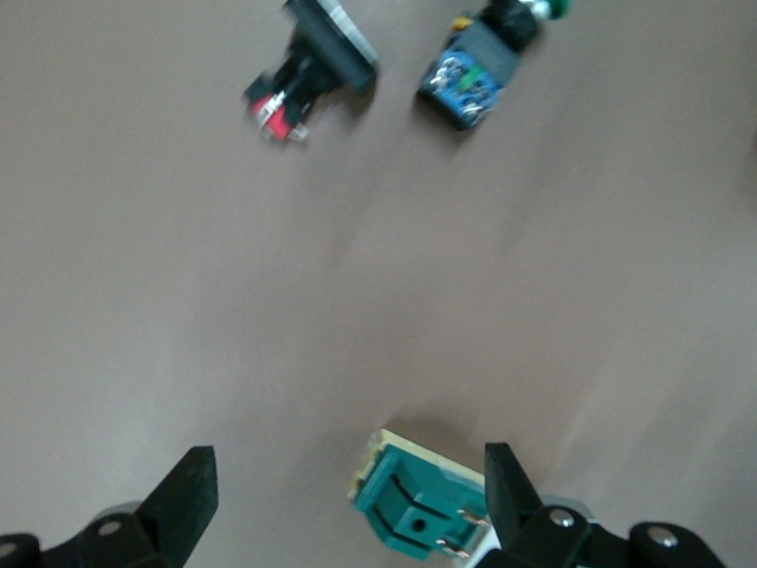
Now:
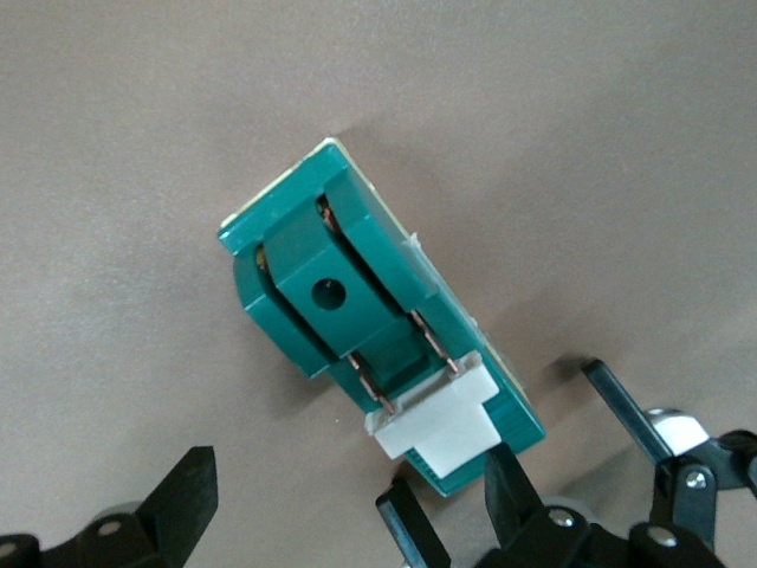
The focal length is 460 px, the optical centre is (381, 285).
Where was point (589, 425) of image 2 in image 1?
[575, 499]
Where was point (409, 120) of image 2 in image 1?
[415, 406]
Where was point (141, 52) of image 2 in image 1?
[282, 434]
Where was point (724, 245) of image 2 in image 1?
[597, 388]
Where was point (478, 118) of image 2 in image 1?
[446, 392]
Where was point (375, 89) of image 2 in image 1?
[393, 402]
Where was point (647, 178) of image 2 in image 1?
[541, 378]
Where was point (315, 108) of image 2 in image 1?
[369, 421]
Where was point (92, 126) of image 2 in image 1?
[269, 472]
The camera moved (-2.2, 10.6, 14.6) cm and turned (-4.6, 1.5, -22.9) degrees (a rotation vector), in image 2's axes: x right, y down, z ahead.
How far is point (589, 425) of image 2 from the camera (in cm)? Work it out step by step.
In image 1: (575, 499)
Lens distortion: small
Without the rotation = (575, 499) rotated by (4.6, -1.5, 22.9) degrees = (468, 508)
Shift in x = 468 - 589 = -121 px
Pixels from centre = 468 - 381 = 87 px
Depth = (focal length * move right - pixels from centre * move ahead) / shift = (460 * (-2.2) - 87 * 14.6) / (-121) = (-1012 - 1270.2) / (-121) = -2282.2 / (-121) = 18.9 cm
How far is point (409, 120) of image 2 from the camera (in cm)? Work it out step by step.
In image 1: (415, 406)
Lens distortion: small
Without the rotation = (415, 406) rotated by (4.6, -1.5, 22.9) degrees = (361, 369)
Shift in y = 369 - 120 = 249 px
Pixels from centre = 369 - 285 = 84 px
Depth = (focal length * move down - pixels from centre * move ahead) / shift = (460 * 10.6 - 84 * 14.6) / 249 = (4876 - 1226.4) / 249 = 3649.6 / 249 = 14.7 cm
